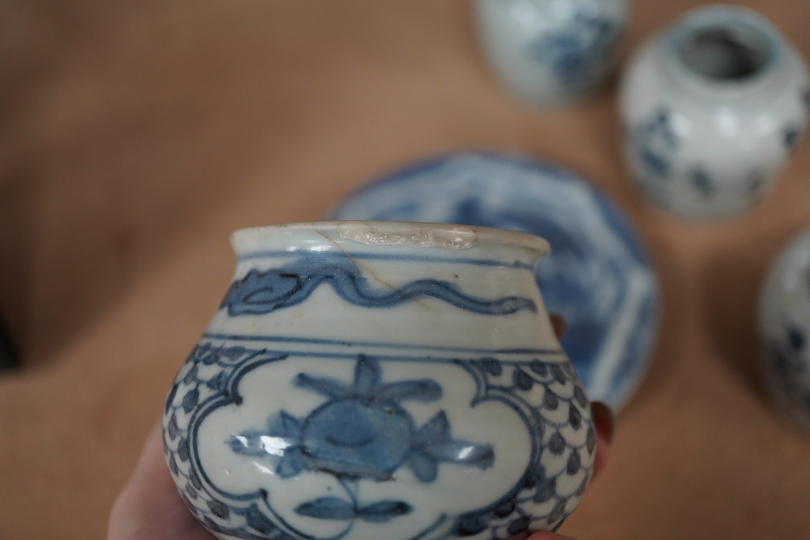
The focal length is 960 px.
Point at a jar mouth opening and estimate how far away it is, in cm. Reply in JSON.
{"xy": [396, 233], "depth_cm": 22.4}
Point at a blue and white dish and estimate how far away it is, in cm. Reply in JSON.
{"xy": [574, 264], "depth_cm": 42.3}
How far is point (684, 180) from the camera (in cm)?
42.9
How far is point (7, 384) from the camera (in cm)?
41.1
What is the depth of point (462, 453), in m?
0.21
